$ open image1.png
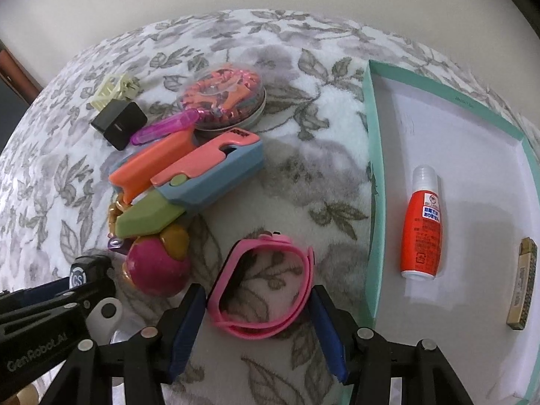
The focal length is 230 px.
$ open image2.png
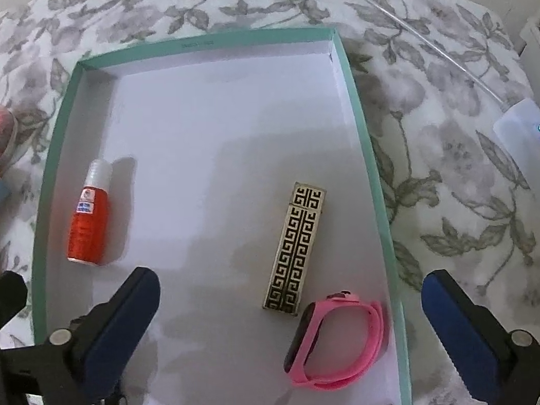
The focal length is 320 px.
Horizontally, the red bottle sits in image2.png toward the left.
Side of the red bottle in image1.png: right.
